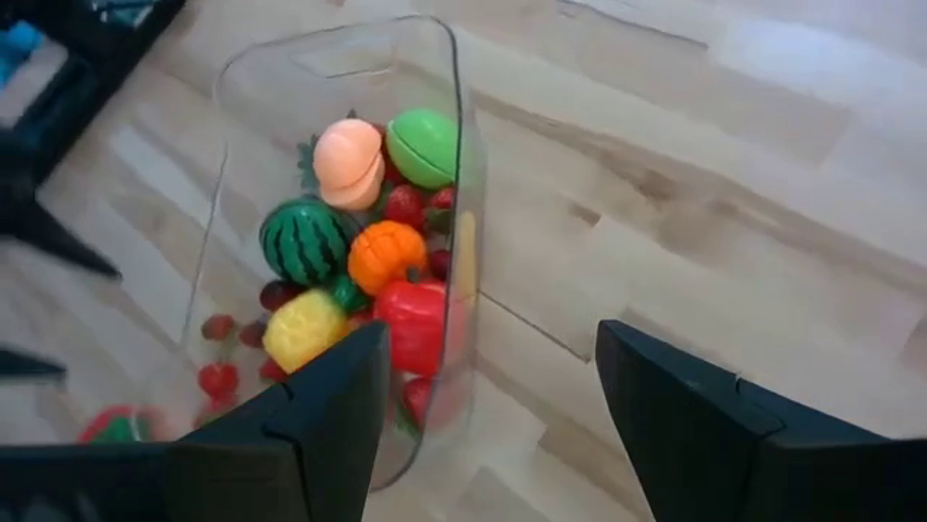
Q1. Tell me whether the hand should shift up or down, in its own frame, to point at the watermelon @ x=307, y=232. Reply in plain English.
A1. Go down.

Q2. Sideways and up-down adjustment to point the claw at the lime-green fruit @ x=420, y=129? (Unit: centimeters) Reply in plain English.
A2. Roughly 3.9 cm left and 2.4 cm up.

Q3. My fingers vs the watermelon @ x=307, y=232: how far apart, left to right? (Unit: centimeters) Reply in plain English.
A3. Roughly 11.2 cm left.

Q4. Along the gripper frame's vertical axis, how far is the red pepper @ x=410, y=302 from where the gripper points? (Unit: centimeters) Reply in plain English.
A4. Move the gripper 6.5 cm down.

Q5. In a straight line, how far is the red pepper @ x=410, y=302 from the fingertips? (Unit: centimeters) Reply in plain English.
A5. roughly 16.9 cm

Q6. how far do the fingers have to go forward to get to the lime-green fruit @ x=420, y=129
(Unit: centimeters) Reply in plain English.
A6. 23.5 cm ahead.

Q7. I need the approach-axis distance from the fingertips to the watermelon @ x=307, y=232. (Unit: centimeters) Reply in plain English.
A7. Roughly 19.9 cm.

